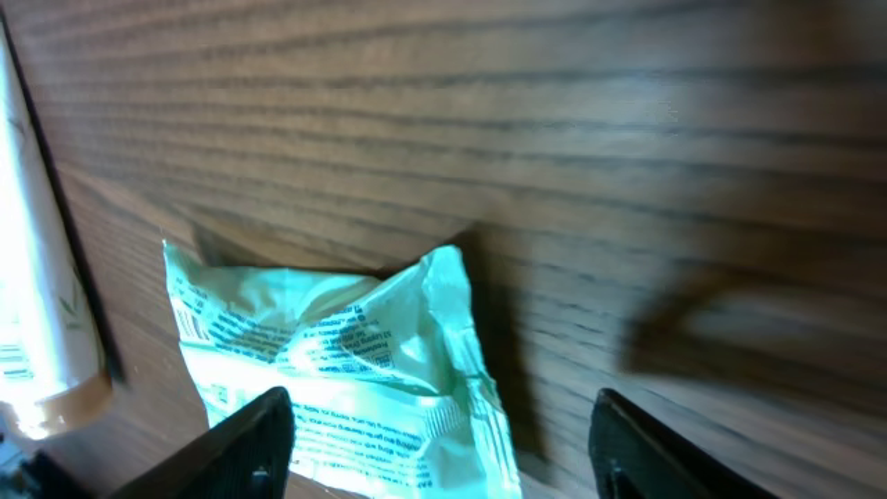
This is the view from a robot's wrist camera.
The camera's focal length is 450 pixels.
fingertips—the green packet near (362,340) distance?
2.8 centimeters
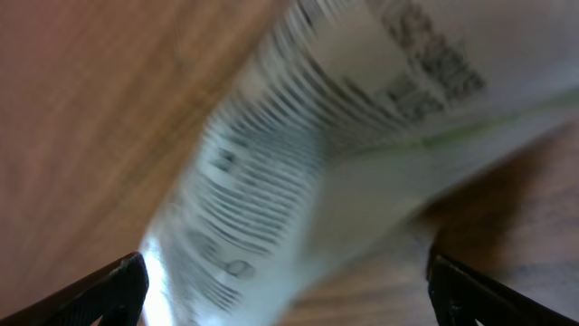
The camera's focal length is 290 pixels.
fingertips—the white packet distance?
6.3 centimeters
